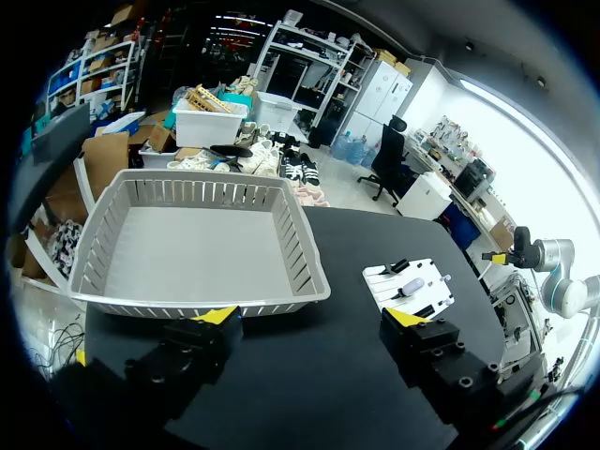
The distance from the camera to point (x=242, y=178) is 33.4 cm.
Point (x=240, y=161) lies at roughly 81.5 cm from the camera.
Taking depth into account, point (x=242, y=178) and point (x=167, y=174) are 14.3 cm apart.
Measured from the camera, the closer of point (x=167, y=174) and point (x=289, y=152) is point (x=167, y=174).
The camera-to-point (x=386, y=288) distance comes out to 37.9 cm.
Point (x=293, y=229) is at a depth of 31.8 cm.
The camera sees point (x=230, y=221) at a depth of 34.9 cm.
